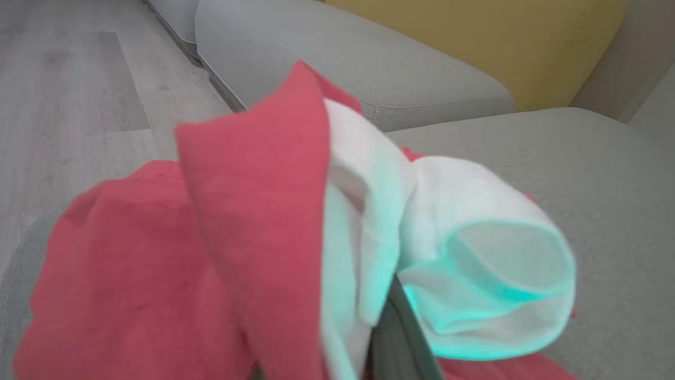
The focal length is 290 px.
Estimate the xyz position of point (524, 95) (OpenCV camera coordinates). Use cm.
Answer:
(50.7, -25.5, 76.9)

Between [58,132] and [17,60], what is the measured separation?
0.75m

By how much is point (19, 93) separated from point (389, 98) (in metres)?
1.33

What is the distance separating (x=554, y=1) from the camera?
0.67 m

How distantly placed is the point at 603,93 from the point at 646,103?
94 millimetres

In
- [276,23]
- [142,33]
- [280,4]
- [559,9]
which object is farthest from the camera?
[142,33]

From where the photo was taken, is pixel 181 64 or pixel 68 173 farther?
pixel 181 64

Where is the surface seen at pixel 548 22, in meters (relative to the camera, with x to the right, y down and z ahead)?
(0.520, -0.412, 0.686)

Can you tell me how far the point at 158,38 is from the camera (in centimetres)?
170.0

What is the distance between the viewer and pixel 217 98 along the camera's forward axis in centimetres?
120.9

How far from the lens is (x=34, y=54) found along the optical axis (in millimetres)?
1291

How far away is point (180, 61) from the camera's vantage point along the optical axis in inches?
57.96

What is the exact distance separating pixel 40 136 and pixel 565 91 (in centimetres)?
148.2

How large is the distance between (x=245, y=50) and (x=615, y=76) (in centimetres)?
98.9

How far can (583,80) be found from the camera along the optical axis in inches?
28.62

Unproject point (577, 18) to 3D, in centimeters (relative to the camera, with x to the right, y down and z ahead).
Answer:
(56.9, -40.7, 65.5)

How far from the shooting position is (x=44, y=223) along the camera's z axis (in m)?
0.62

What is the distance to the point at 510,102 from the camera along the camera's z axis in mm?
701

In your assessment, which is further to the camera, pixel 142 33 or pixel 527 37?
pixel 142 33

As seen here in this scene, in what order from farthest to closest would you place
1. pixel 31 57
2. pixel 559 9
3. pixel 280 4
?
pixel 31 57 → pixel 280 4 → pixel 559 9

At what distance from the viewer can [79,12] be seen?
1.92 meters

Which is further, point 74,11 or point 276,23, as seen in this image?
point 74,11

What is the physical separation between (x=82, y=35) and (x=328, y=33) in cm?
166.0
